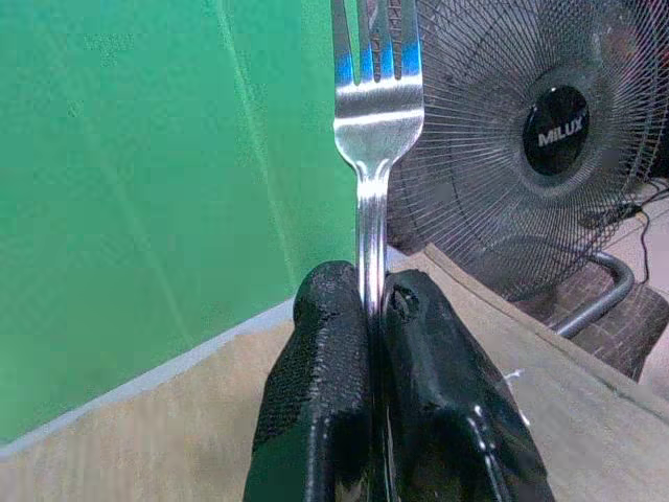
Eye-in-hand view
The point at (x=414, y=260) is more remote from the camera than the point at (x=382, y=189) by twenty-three centimetres.
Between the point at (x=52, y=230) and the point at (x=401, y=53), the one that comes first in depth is the point at (x=401, y=53).
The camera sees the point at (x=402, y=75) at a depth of twelve centimetres.
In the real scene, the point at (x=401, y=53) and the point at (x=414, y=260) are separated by twenty-four centimetres, point to point.
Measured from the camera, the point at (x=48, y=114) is twenty-one centimetres away.
